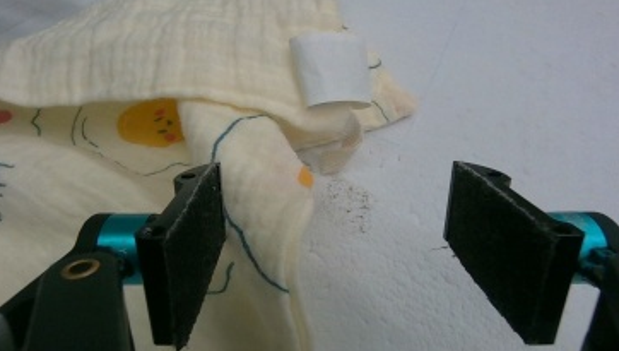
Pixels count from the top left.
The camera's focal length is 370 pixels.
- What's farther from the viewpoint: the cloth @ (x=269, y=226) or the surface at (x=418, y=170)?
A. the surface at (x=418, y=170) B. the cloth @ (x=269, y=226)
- A
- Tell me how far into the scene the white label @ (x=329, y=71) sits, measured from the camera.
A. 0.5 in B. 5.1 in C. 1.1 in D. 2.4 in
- B
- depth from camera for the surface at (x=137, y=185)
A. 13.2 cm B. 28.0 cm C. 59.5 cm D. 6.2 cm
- A
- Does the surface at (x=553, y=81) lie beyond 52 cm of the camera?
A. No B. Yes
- A
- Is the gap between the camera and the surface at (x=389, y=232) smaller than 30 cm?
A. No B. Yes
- B
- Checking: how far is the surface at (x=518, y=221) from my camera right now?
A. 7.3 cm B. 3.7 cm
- A
